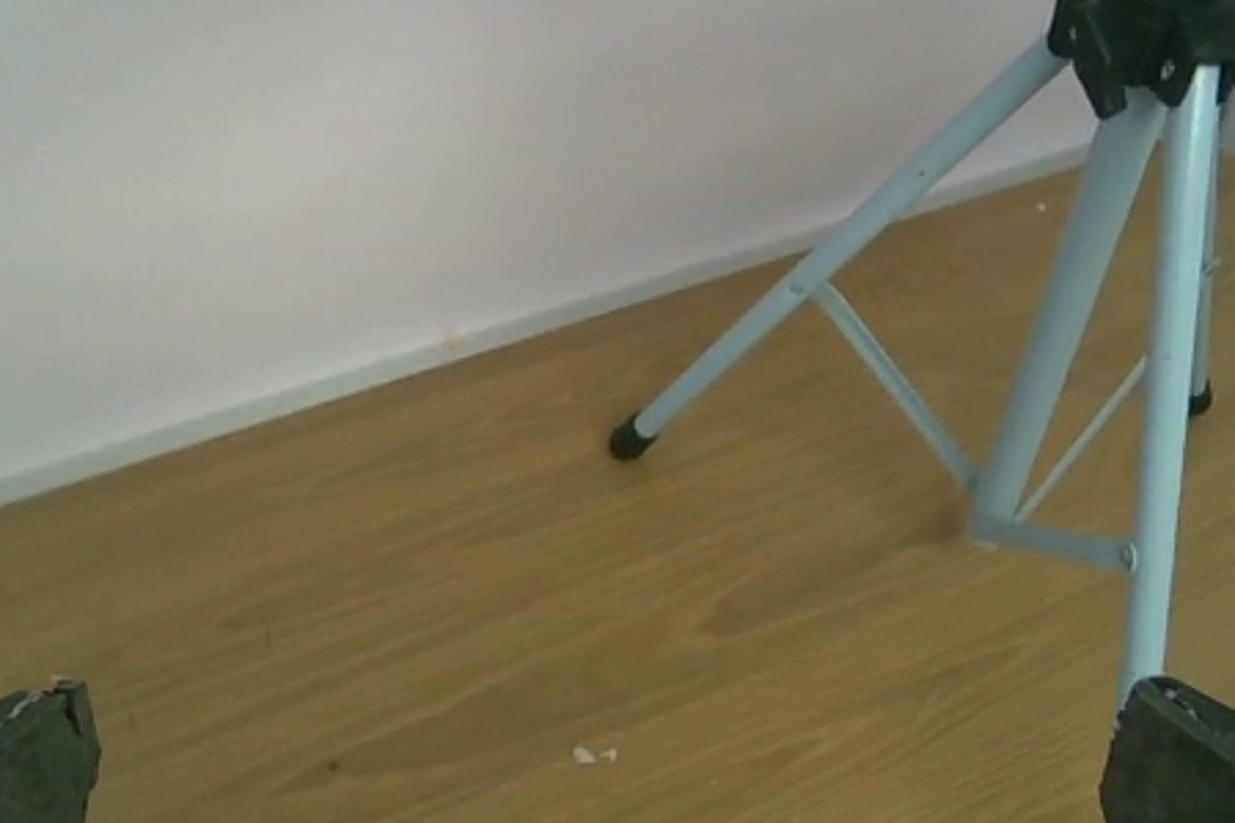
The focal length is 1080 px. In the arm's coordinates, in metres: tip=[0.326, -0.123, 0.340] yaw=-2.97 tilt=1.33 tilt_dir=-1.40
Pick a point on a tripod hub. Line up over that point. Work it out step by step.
Tripod hub: pixel (1145, 31)
Spot straight below the gripper: below the image
Offset right in the image: about 0.167 m
Offset up in the image: about 0.260 m
Image right, in the arm's axes = (cos(yaw), sin(yaw)) = (cos(-2.97), sin(-2.97)) = (-0.985, -0.171)
Image up, in the arm's axes = (-sin(yaw), cos(yaw)) = (0.171, -0.985)
Move = offset right * image right + offset up * image up = 0.167 * (-0.985, -0.171) + 0.260 * (0.171, -0.985) = (-0.120, -0.285) m
New position = tip + move = (0.326, -0.123) + (-0.120, -0.285) = (0.206, -0.408) m
Length of the move = sqrt((-0.120)^2 + (-0.285)^2) = 0.309 m
Already lined up (within 0.02 m)? 0.309 >= 0.02, so no
